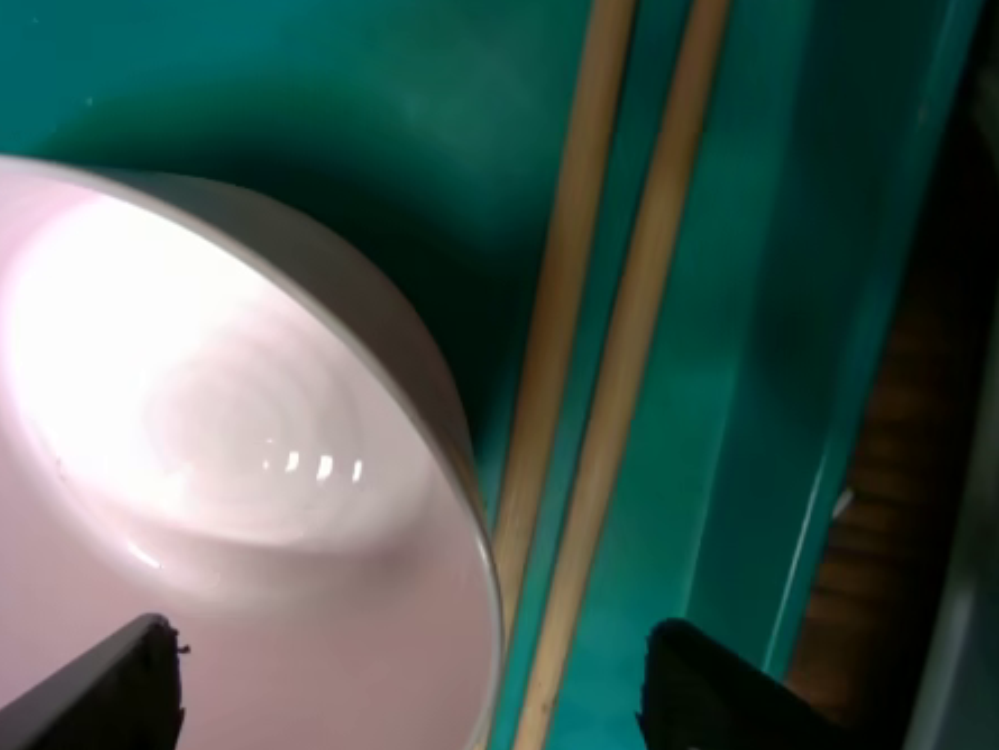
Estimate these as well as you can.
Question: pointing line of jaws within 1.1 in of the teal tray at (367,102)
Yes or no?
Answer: No.

